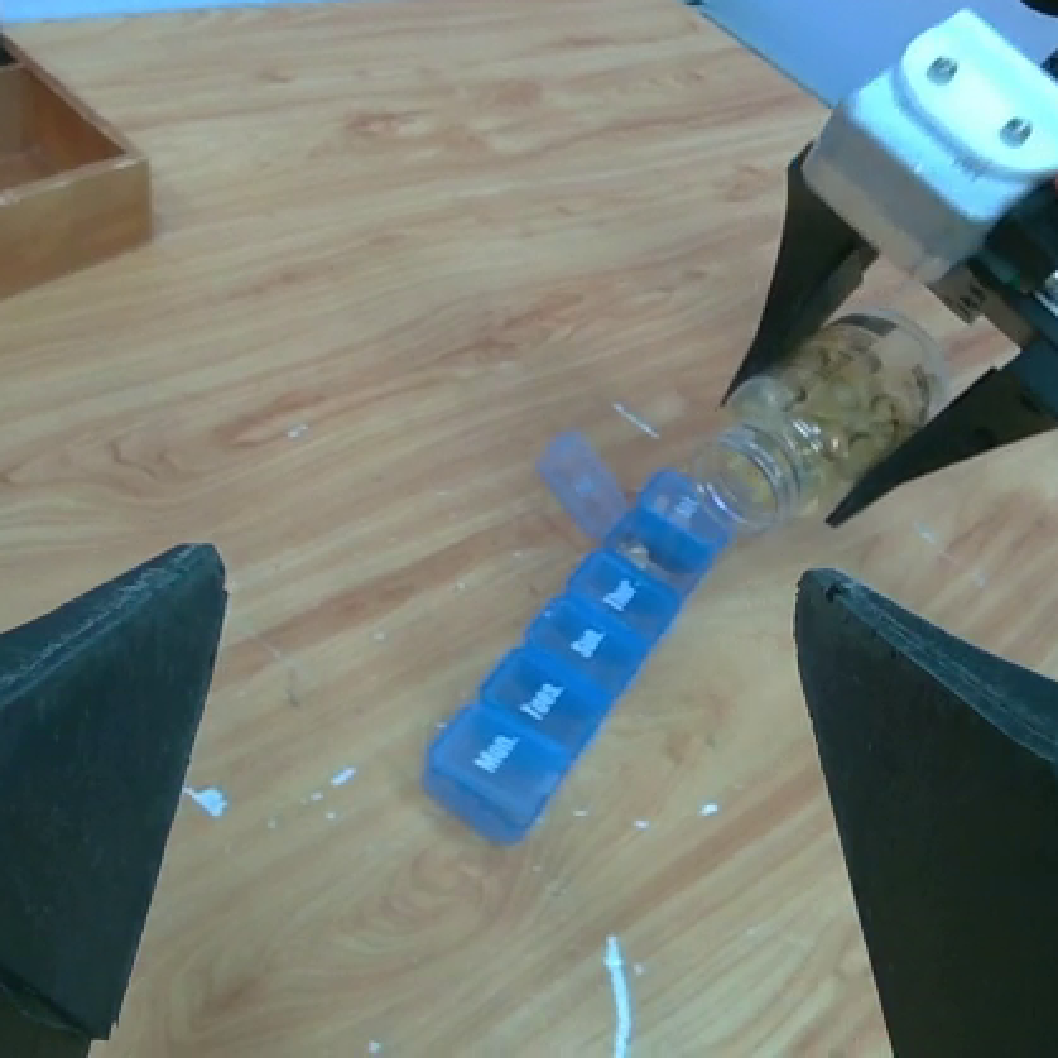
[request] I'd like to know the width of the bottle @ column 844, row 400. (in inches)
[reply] 1.7 inches.
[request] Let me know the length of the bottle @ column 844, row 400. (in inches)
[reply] 3.7 inches.
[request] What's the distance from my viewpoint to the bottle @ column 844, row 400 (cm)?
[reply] 31.9 centimetres.
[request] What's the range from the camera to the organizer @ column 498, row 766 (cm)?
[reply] 30.1 centimetres.
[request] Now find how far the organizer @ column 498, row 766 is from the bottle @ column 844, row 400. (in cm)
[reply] 16.0 centimetres.
